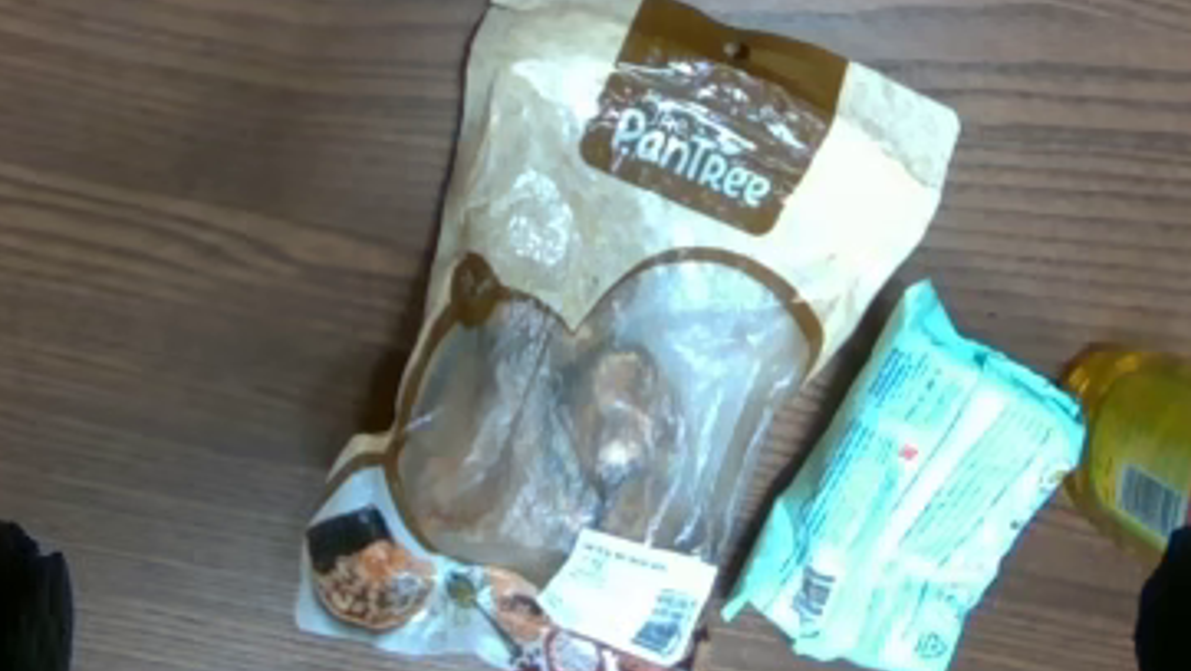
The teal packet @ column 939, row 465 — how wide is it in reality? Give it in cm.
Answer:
7.1 cm
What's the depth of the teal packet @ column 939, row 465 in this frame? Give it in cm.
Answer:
33.9 cm
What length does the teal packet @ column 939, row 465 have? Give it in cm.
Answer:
11.6 cm
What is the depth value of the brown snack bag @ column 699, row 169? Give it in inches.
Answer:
13.3 in
